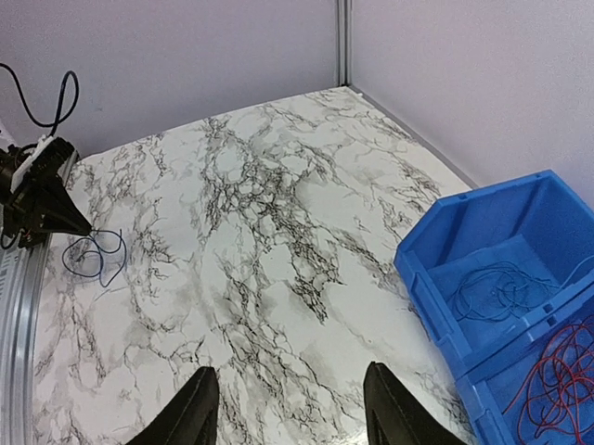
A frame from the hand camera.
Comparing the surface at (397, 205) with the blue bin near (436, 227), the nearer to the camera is the blue bin near (436, 227).
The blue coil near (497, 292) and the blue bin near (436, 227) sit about 5.2 in from each other.
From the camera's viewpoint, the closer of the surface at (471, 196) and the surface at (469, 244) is the surface at (471, 196).
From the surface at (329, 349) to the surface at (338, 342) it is 0.5 in.
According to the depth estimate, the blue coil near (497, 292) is 12.9 in from the camera.
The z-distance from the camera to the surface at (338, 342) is 12.6 in.
